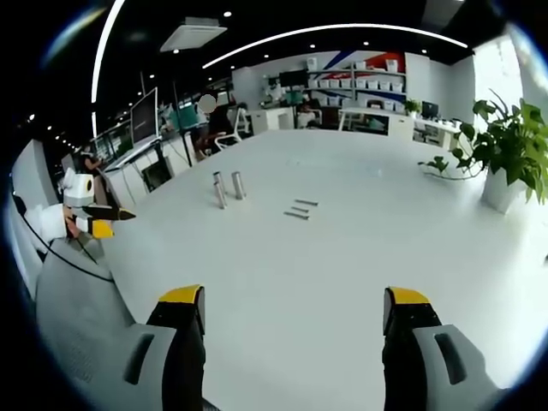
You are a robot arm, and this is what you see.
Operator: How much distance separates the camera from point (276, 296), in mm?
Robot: 214 mm
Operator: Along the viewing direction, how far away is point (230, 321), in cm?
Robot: 18.6 cm
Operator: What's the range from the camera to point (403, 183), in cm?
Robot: 41.4 cm
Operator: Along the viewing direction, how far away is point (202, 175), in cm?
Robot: 59.9 cm
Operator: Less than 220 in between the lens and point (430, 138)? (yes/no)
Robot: yes
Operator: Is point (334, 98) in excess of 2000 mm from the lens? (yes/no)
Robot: yes
